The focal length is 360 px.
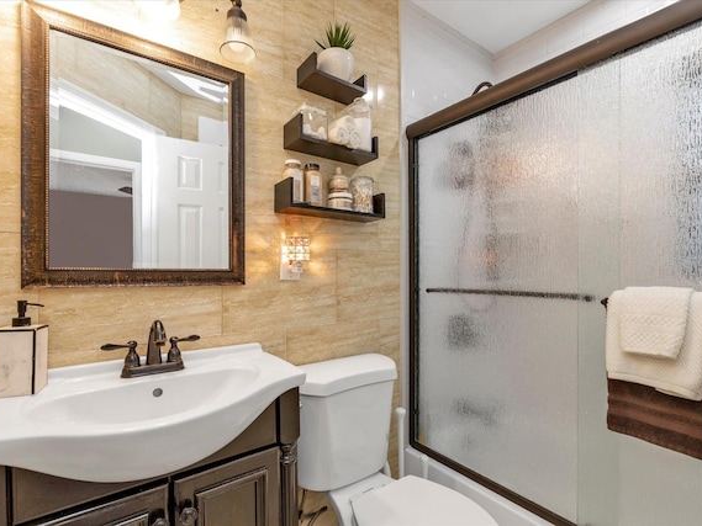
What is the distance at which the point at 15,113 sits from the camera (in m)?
0.95

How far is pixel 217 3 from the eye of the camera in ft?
4.17

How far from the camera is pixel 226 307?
128 cm

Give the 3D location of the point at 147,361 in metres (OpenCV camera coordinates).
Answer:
(-0.61, 0.30, 1.06)

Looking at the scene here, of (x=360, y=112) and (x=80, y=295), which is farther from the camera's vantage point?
(x=360, y=112)

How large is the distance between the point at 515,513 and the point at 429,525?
1.79 feet

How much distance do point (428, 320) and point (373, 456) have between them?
2.24 ft

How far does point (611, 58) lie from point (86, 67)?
63.0 inches

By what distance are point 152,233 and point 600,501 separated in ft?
5.62

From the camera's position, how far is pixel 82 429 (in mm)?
664

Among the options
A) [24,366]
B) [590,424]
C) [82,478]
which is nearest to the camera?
[82,478]

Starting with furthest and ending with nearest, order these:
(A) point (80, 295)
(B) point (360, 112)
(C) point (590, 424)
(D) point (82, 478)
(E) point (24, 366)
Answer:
(B) point (360, 112)
(C) point (590, 424)
(A) point (80, 295)
(E) point (24, 366)
(D) point (82, 478)

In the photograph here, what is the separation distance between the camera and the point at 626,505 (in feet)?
3.86

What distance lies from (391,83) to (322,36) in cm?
40

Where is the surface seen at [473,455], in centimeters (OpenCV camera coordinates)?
(53, 85, 160)

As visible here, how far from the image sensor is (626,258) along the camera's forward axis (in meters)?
1.13

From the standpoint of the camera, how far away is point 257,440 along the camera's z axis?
95cm

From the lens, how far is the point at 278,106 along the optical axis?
142 centimetres

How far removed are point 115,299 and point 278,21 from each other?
120 centimetres

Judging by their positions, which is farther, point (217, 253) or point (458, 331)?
point (458, 331)

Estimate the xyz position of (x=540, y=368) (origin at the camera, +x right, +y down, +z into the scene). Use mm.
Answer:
(710, 398, 1376)

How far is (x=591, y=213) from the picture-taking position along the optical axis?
3.95 feet

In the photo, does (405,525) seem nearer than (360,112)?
Yes
